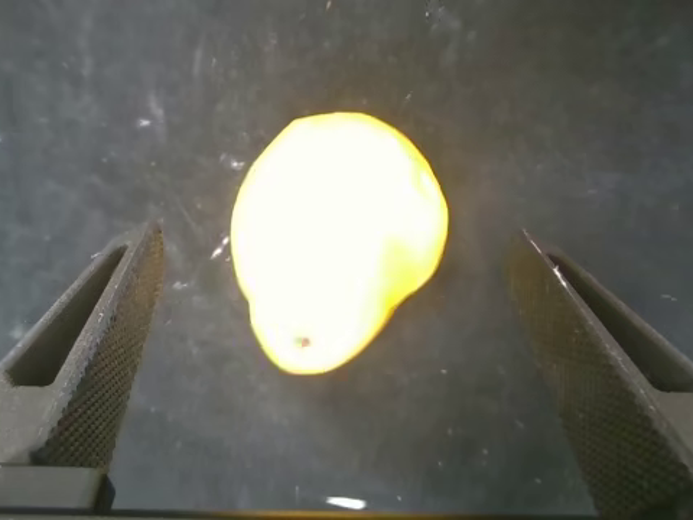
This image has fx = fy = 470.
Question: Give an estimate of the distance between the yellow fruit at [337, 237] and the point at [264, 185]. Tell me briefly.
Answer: My estimate is 1.0 inches.

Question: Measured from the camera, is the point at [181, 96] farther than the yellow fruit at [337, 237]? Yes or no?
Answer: yes

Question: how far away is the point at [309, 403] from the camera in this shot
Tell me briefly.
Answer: Roughly 8.4 inches.

